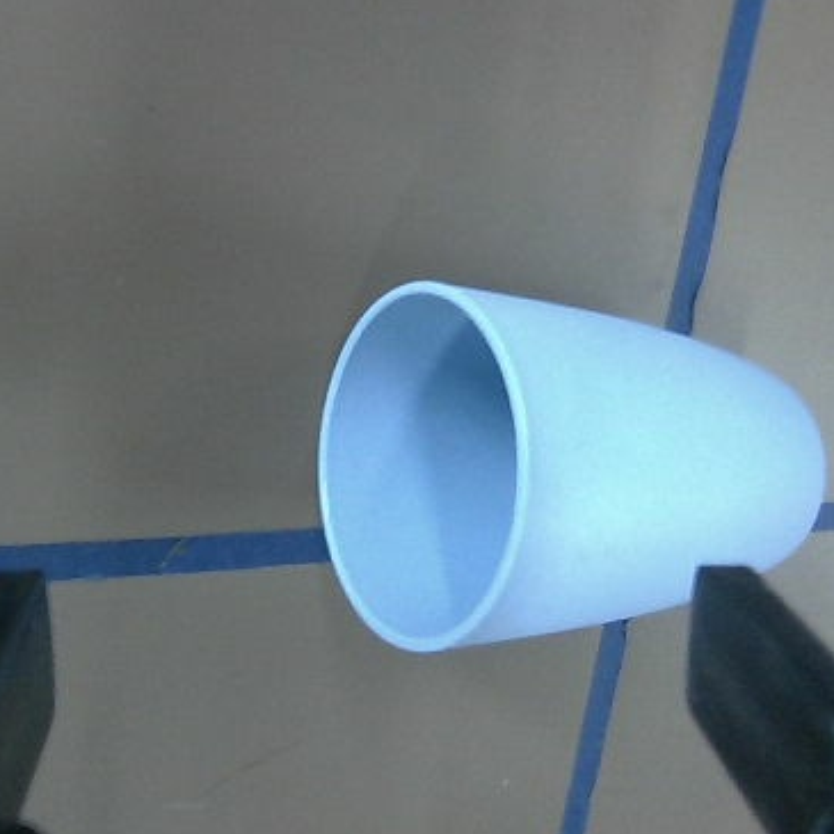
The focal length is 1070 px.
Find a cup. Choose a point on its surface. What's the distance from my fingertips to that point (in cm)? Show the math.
Where the fingertips would meet: pixel (367, 596), depth ≈ 15.9 cm
Cup: pixel (538, 464), depth ≈ 20.1 cm
Forward = object depth - fingertip depth = 20.1 - 15.9 = 4.2 cm
Right of the fingertips ≈ 3.5 cm
Down from the fingertips ≈ -1.5 cm
Straight-line distance = √(forward² + right² + down²) = √(4.2² + 3.5² + (-1.5)²) = 5.7 cm
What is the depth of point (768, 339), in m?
0.317
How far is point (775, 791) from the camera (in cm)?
11.8
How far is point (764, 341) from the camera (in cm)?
31.7
